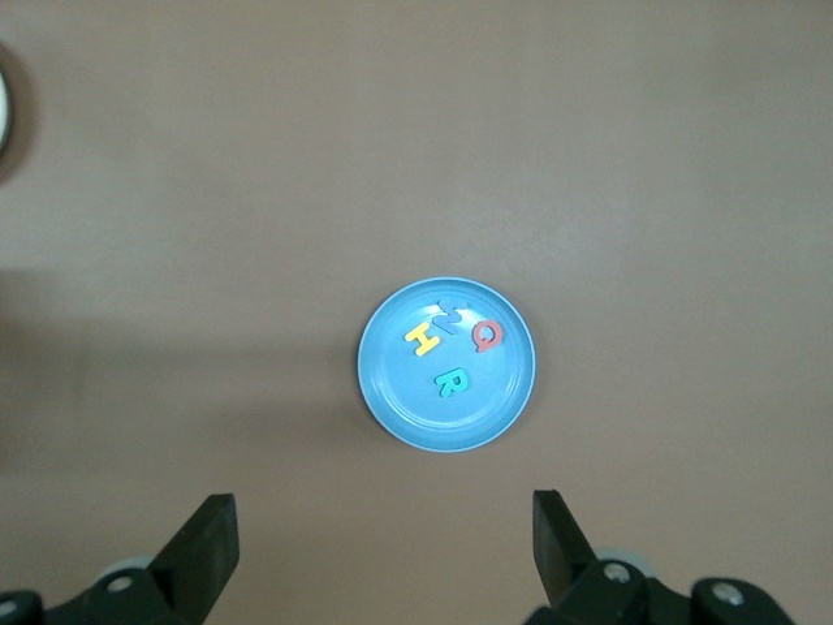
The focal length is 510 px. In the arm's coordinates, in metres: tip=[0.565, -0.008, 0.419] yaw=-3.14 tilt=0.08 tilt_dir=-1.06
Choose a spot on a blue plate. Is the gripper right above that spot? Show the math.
Blue plate: at (447, 352)
Where the gripper would land: (419, 348)
Gap right in the image ~ 0.031 m
Gap up in the image ~ -0.005 m
Image right, in the arm's axes = (cos(yaw), sin(yaw)) = (cos(-3.14), sin(-3.14)) = (-1.000, -0.002)
Image up, in the arm's axes = (-sin(yaw), cos(yaw)) = (0.002, -1.000)
Move = gap right * image right + gap up * image up = 0.031 * (-1.000, -0.002) + (-0.005) * (0.002, -1.000) = (-0.031, 0.005) m
Goal = tip + move = (0.565, -0.008) + (-0.031, 0.005) = (0.534, -0.003) m
Length of the move = sqrt((-0.031)**2 + 0.005**2) = 0.031 m
Lined up (within 0.02 m)? 0.031 >= 0.02, so no
